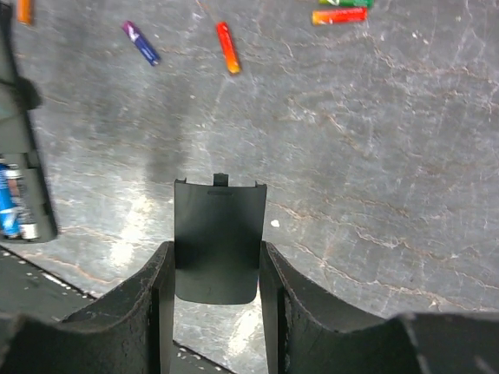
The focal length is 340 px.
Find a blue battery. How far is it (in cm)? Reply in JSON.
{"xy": [5, 209], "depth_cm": 18.3}
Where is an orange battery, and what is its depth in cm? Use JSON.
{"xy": [223, 33], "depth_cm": 28.6}
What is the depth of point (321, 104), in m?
0.29
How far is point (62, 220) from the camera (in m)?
0.33
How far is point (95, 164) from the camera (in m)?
0.32
